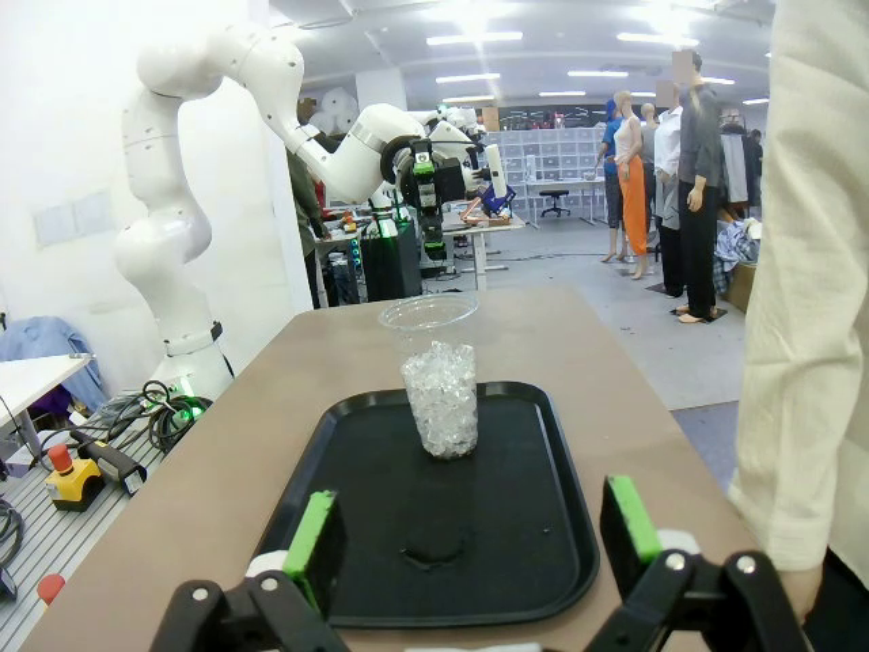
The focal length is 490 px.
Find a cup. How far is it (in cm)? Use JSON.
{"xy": [437, 381], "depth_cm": 43.1}
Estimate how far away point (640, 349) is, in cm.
268.6
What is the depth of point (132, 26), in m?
1.498
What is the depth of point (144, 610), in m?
0.304
